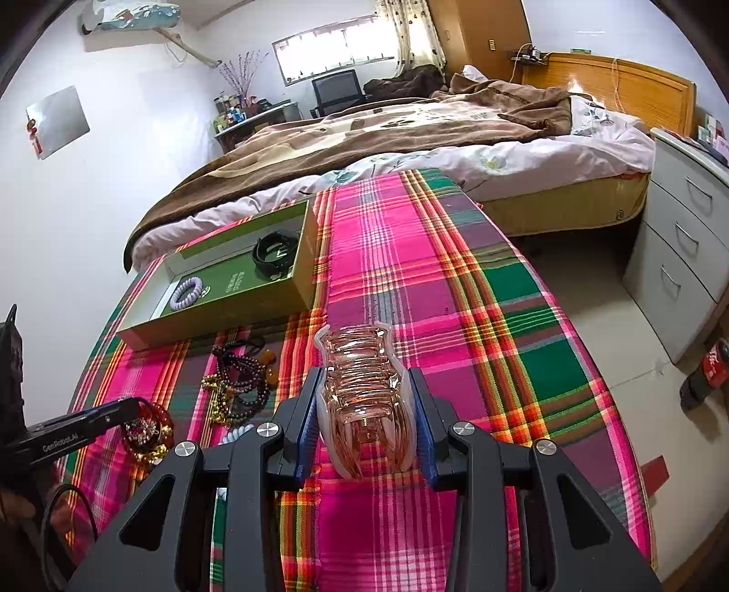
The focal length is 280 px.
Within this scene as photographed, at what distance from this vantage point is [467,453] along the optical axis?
0.225ft

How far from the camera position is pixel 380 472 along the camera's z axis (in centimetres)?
12.5

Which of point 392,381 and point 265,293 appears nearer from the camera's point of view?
point 392,381

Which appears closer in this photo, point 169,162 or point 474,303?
point 474,303

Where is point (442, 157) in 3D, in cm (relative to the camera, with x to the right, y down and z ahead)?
(18.3, -33.8, 55.7)

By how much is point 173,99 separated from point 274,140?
1.464 m

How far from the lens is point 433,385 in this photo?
6.05 inches

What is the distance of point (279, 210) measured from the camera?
30.9 cm

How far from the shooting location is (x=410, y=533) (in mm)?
98

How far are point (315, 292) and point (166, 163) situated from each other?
6.860ft

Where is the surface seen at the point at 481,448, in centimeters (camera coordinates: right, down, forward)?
(3.4, 4.0, 6.7)

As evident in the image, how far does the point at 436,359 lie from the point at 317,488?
0.336 feet

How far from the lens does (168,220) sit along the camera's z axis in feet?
2.271

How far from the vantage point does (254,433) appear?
0.247ft

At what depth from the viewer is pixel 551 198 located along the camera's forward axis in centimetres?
56.4

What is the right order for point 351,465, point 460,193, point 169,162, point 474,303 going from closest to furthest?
point 351,465, point 474,303, point 460,193, point 169,162

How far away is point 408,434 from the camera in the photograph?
0.094 metres

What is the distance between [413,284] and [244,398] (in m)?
0.152

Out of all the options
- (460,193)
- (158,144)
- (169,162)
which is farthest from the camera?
(169,162)

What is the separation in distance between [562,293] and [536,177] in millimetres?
423

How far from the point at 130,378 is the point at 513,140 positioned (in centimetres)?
93.4

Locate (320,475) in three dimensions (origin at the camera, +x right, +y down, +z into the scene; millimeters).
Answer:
(-23, 91, 130)

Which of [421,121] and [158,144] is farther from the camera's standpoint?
[158,144]
